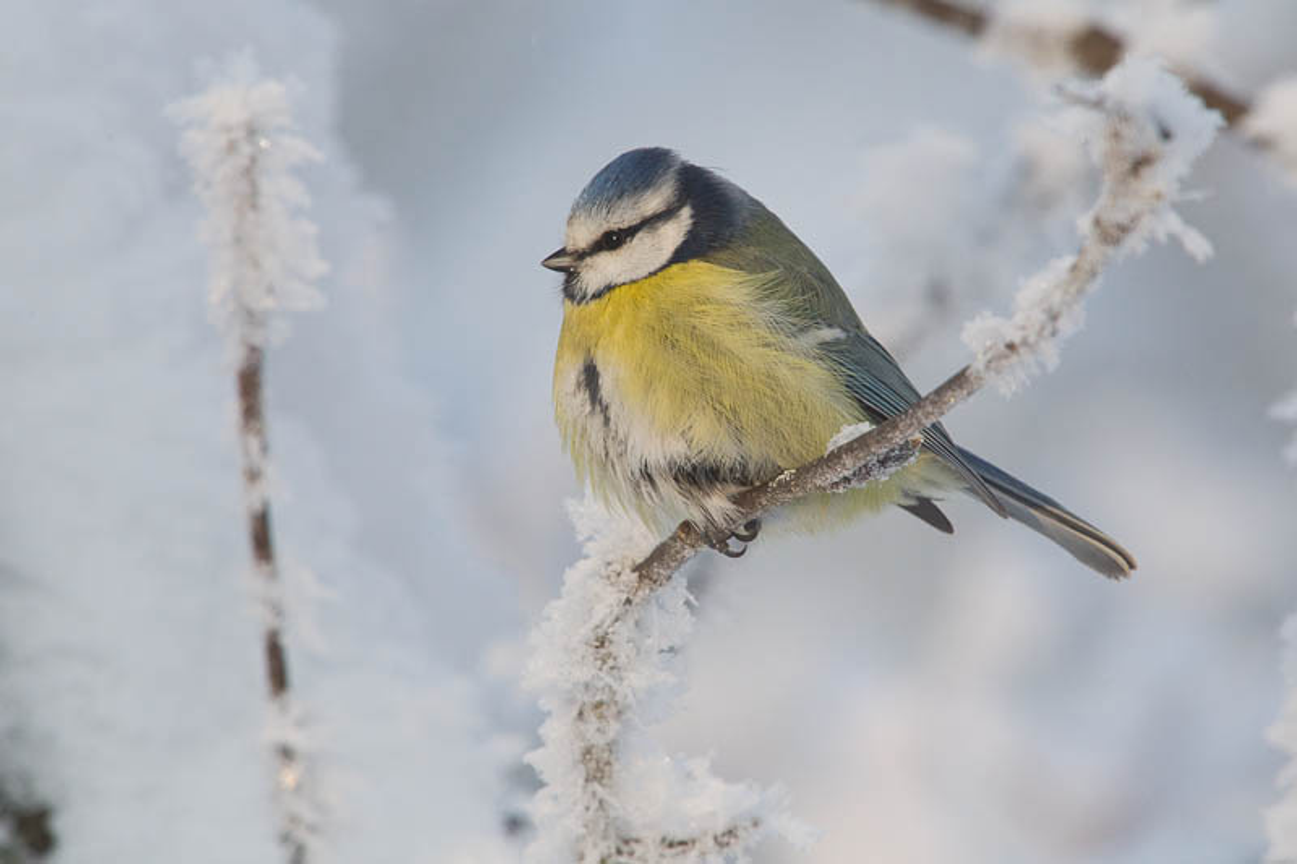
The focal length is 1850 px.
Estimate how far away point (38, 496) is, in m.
0.300
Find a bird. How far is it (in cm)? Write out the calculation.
Location: (736, 367)
Opposite edges: (556, 250), (1125, 576)
Size in pixels = sqrt((1125 - 556)^2 + (576 - 250)^2) = 656 px
Actual size: about 12.3 cm
Depth = focal length * actual size / size in pixels = 1850 * 12.3 / 656 = 34.7 cm
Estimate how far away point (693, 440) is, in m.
0.334
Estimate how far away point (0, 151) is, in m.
0.314
